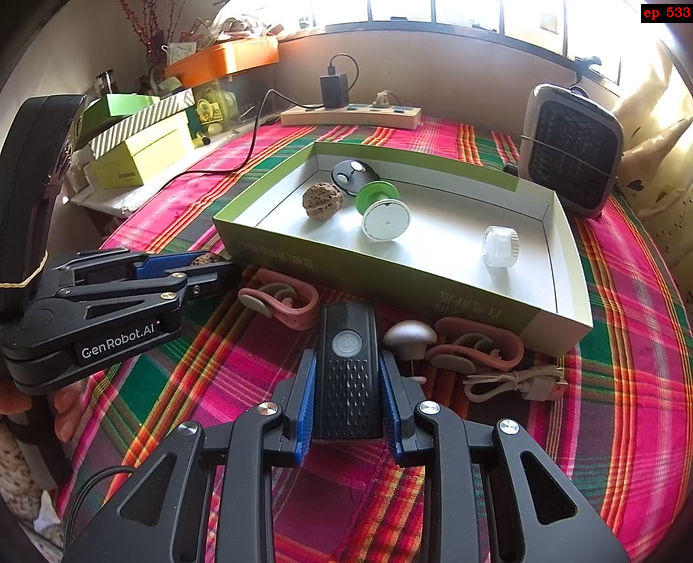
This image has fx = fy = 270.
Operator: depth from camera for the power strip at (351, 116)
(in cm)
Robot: about 38 cm
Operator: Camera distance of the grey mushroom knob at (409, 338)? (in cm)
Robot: about 11 cm
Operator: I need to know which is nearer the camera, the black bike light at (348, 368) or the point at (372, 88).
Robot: the black bike light at (348, 368)
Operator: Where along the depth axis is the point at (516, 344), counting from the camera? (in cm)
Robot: about 11 cm
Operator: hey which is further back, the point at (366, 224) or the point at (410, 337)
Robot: the point at (366, 224)
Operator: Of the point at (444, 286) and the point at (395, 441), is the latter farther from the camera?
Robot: no
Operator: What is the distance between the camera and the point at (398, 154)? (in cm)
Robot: about 22 cm
